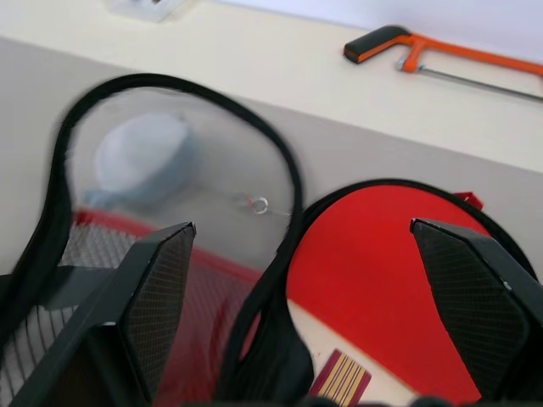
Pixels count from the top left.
Prompt: Do you think pixel (356, 365) or pixel (486, 237) is closer to the camera?
Response: pixel (486, 237)

Prompt: Camera-to-pixel (495, 260) range?
Response: 0.070m

Prompt: Does the camera see pixel (353, 68) from a shorter distance than pixel (137, 320)?
Response: nope

Prompt: Estimate the distance between the camera and pixel (434, 287).
Response: 0.093m

